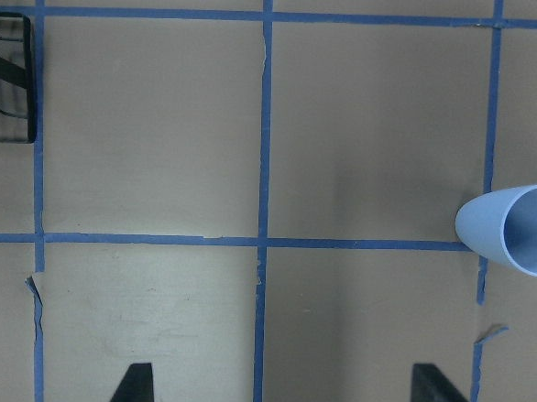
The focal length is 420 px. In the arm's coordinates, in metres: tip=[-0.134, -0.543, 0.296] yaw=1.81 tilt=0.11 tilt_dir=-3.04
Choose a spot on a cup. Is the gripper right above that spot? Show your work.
Cup: pixel (497, 222)
Going straight down, the gripper lands at: (256, 272)
Error right in the image ≈ 0.203 m
Error up in the image ≈ 0.051 m
Image right, in the arm's axes = (cos(yaw), sin(yaw)) = (cos(1.81), sin(1.81)) = (-0.237, 0.972)
Image up, in the arm's axes = (-sin(yaw), cos(yaw)) = (-0.972, -0.237)
Move = error right × image right + error up × image up = 0.203 × (-0.237, 0.972) + 0.051 × (-0.972, -0.237) = (-0.098, 0.185) m
Goal = tip + move = (-0.134, -0.543) + (-0.098, 0.185) = (-0.232, -0.358) m
Distance to move = √((-0.098)² + 0.185²) = 0.209 m
Lined up (within 0.02 m)? 0.209 ≥ 0.02, so no
